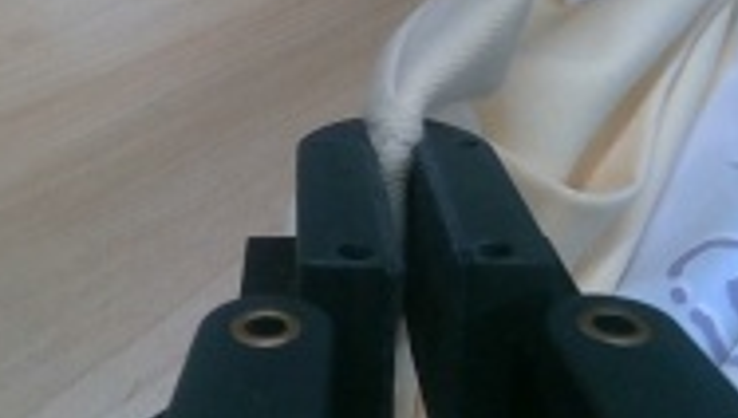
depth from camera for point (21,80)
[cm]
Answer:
Approx. 25.1cm.
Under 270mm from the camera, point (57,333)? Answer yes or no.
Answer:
Yes.
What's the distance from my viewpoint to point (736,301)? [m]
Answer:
Approx. 0.164m.
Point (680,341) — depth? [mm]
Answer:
Approx. 72mm.
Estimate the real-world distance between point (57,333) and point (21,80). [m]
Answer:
Approx. 0.085m.
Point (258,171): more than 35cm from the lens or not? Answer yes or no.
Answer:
No.
